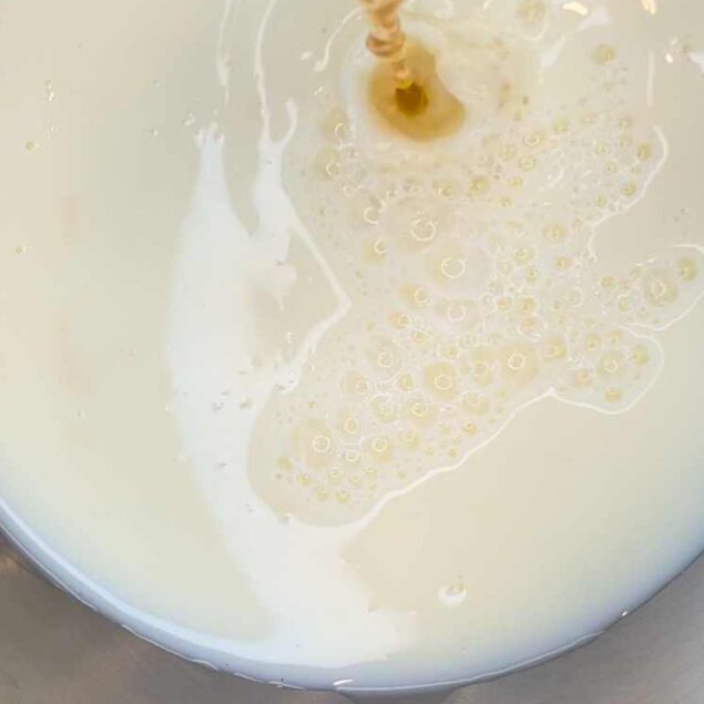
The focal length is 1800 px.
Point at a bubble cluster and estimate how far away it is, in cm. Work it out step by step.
Pixel: (476, 283)
Edges: (303, 501), (621, 65)
Apparent size = sqrt((621 - 303)^2 + (501 - 65)^2) = 540 px
Real size ≈ 10.5 cm
Depth = focal length * real size / apparent size = 1800 * 10.5 / 540 = 35.0 cm
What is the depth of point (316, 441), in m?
0.348
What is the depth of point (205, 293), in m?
0.353
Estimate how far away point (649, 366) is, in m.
0.350
